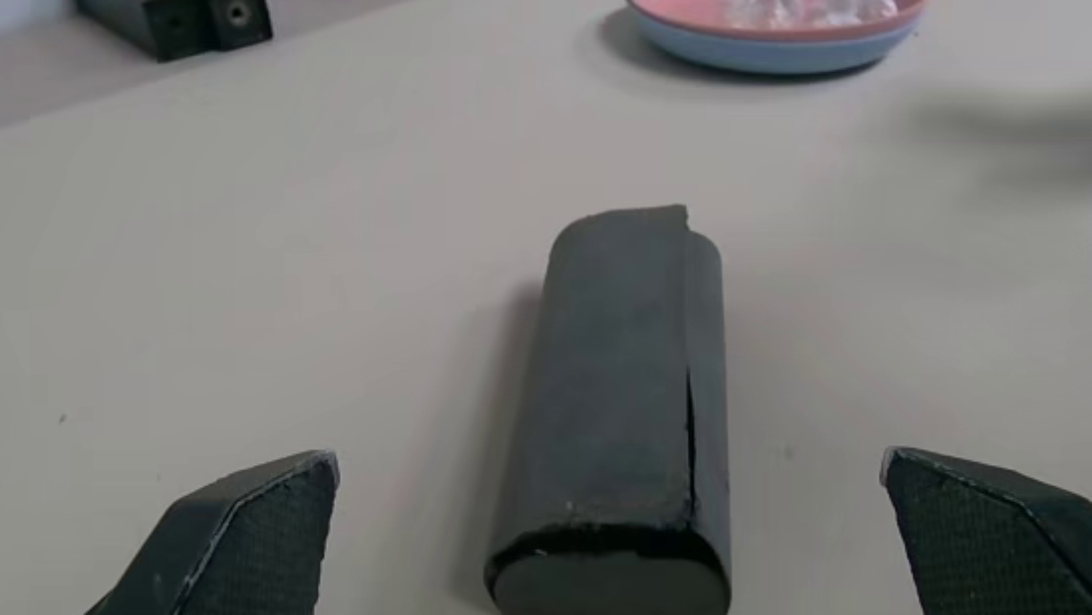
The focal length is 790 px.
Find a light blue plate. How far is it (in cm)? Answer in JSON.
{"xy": [842, 58], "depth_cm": 45.9}
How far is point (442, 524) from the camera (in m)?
0.223
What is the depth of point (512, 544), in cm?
18.3
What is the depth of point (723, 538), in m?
0.185
